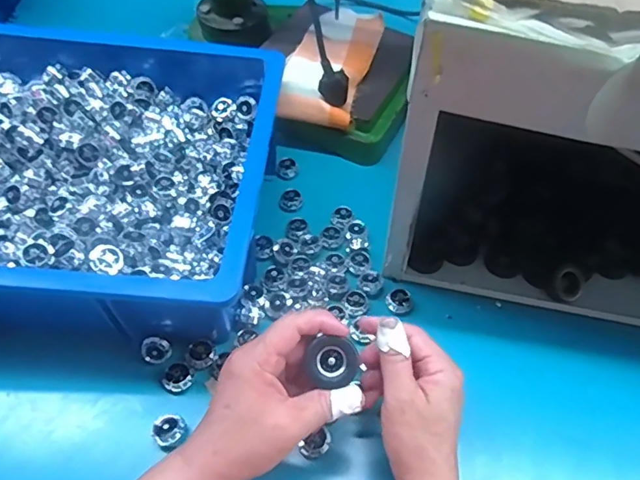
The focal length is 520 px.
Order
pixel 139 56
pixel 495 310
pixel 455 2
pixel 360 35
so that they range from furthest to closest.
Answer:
pixel 360 35 > pixel 139 56 > pixel 495 310 > pixel 455 2

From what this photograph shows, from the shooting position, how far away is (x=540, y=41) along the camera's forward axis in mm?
298

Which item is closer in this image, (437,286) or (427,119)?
(427,119)

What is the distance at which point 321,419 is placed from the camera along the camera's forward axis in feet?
1.132

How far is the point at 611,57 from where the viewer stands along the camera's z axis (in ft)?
0.958

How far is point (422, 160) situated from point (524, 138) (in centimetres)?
16.2

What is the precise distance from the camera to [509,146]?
494 millimetres

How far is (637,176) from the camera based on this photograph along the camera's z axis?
0.457 metres

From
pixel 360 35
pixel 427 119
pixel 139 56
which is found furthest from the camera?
pixel 360 35

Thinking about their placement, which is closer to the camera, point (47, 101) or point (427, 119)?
point (427, 119)

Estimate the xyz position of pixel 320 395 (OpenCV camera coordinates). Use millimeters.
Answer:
(0, 106, 350)

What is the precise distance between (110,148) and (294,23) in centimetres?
32.2

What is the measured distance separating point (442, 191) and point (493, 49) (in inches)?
7.88

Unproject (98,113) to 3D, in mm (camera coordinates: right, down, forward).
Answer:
(-216, -123, 530)

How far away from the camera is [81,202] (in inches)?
19.51

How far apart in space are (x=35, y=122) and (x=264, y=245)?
0.255 m

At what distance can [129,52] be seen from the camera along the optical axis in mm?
567

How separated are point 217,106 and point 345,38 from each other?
190mm

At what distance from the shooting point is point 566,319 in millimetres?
494

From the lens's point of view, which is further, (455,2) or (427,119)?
(427,119)

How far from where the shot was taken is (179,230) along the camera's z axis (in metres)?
0.506

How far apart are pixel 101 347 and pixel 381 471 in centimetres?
25.9

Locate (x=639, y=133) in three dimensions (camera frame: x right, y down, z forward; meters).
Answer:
(0.205, -0.068, 0.317)
